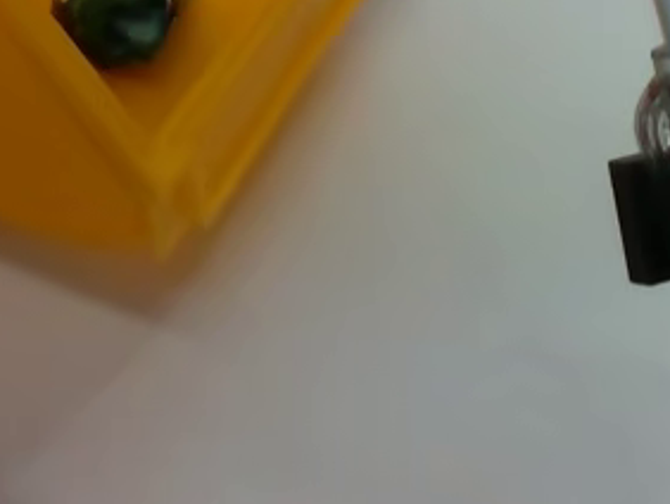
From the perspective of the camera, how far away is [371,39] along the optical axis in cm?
42.8

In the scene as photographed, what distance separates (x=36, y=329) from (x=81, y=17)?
0.093m

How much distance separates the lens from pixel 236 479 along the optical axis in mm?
343

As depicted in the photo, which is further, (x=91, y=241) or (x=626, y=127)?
(x=626, y=127)

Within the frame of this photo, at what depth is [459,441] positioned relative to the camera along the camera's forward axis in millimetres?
348

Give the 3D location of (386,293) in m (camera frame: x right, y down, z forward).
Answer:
(0.013, 0.011, 0.374)

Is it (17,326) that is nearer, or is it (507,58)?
(17,326)

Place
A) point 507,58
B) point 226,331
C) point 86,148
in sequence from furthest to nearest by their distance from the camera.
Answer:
point 507,58
point 226,331
point 86,148

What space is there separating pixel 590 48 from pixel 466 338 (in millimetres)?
112

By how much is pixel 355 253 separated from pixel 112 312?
0.064 meters

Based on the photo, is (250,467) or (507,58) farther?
(507,58)

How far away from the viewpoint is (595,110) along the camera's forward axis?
1.350 feet

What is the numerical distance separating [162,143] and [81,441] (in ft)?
0.251

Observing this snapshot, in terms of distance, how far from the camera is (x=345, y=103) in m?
0.413

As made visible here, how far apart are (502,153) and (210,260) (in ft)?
0.286

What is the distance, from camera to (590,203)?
39.1cm

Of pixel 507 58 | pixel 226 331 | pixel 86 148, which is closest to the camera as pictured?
pixel 86 148

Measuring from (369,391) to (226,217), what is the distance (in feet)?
0.215

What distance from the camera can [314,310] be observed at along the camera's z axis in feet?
1.216

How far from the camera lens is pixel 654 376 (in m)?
0.358

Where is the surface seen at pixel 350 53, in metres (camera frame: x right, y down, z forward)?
(0.004, -0.059, 0.425)

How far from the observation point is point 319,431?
0.350 m

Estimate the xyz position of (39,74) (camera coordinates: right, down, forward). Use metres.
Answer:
(-0.061, -0.037, 0.303)
